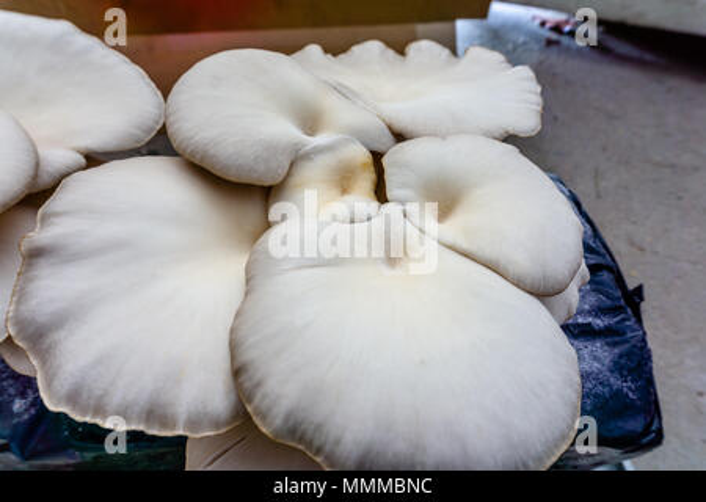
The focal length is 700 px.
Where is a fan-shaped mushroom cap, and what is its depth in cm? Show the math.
Position in the image: (403, 360)
Edge pixels: (234, 322), (576, 397)
Span in the image = √((576 - 234)² + (397 - 322)²) = 350 px
True span ≈ 11.5 cm
Depth = focal length · true span / span in the image = 700 · 11.5 / 350 = 23.0 cm
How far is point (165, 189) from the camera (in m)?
0.284
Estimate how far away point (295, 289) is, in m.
0.243
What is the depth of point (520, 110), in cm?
33.5
